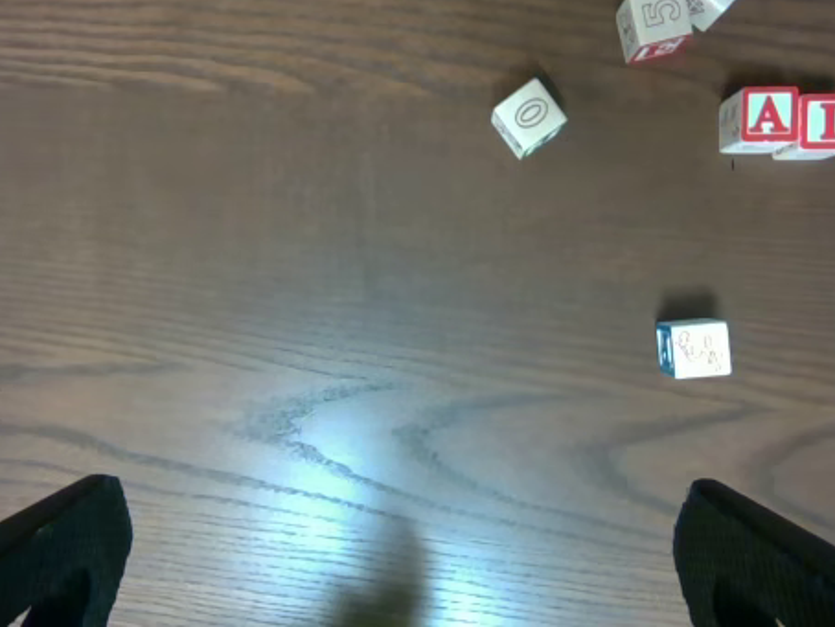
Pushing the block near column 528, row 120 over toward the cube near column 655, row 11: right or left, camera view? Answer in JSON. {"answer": "right"}
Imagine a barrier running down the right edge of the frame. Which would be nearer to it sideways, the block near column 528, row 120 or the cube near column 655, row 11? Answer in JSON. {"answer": "the cube"}
